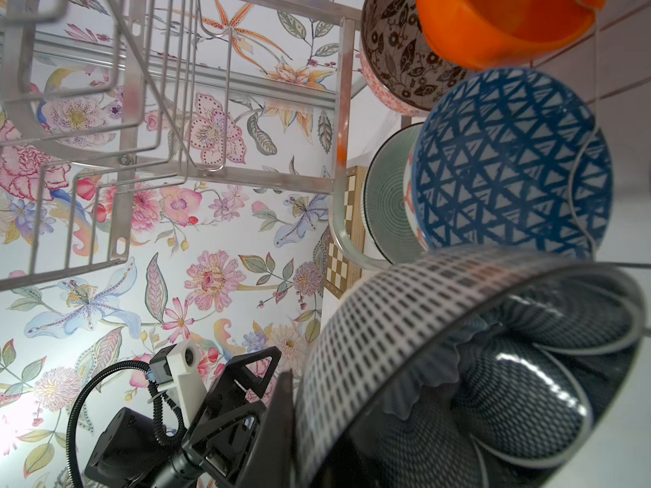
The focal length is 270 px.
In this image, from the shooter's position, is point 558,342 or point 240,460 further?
point 240,460

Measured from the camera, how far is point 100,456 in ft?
0.935

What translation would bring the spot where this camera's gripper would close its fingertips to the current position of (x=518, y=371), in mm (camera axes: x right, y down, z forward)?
(84, 0, 21)

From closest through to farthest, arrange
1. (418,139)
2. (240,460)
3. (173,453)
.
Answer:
(418,139) → (240,460) → (173,453)

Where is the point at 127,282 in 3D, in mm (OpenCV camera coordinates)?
(-480, 87, 620)

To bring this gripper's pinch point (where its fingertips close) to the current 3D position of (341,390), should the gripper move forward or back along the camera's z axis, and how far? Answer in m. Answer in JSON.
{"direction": "back", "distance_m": 0.036}

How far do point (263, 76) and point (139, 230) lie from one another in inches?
17.87

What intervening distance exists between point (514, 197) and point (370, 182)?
0.096 meters

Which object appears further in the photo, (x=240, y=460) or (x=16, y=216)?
(x=16, y=216)

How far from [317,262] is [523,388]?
671 millimetres

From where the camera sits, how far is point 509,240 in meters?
0.191

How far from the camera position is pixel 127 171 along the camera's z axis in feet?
0.652

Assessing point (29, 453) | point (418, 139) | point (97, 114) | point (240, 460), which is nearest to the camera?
point (418, 139)

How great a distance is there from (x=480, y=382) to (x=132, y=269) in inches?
28.65

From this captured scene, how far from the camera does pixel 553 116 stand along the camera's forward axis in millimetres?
168

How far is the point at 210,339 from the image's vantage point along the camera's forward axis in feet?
2.314

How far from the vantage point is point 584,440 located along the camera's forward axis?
106mm

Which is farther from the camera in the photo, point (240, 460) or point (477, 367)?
point (240, 460)

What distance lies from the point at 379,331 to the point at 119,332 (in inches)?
30.88

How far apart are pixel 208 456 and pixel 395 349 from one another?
30.4cm

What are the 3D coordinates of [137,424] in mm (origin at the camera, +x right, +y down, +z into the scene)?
(-229, 204, 318)

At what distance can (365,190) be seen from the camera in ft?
0.679

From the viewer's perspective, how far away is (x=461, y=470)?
0.386ft

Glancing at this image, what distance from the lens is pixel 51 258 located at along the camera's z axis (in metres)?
0.561

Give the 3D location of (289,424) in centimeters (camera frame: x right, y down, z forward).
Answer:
(-1.0, 4.5, 7.5)

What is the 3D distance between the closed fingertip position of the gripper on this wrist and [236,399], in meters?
0.327

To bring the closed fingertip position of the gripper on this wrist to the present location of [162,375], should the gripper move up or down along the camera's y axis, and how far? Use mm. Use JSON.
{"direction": "down", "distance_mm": 98}
